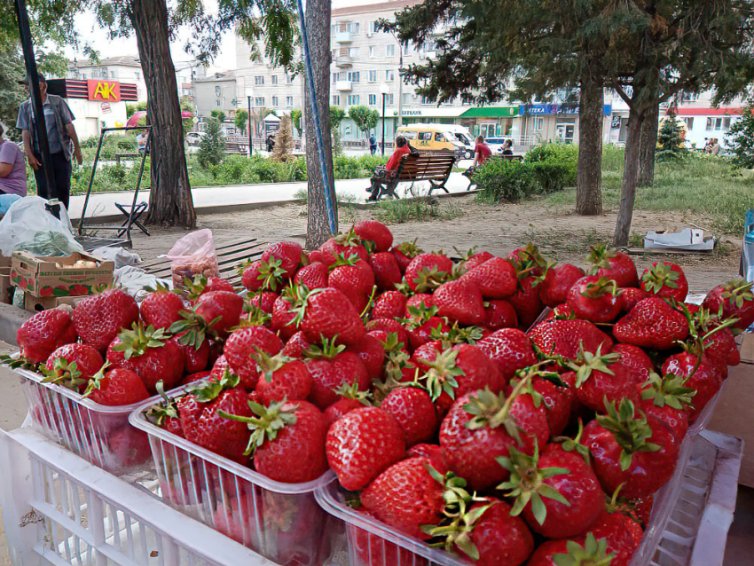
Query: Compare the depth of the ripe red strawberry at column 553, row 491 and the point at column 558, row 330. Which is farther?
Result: The point at column 558, row 330 is farther.
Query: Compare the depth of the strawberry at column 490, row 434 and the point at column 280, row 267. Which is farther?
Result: The point at column 280, row 267 is farther.
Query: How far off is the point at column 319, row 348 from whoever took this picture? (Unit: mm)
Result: Maybe 438 mm.
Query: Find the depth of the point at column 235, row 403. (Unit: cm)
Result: The point at column 235, row 403 sits about 41.6 cm away.
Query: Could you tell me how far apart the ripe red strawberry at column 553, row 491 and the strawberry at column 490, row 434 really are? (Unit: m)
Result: ~0.036 m
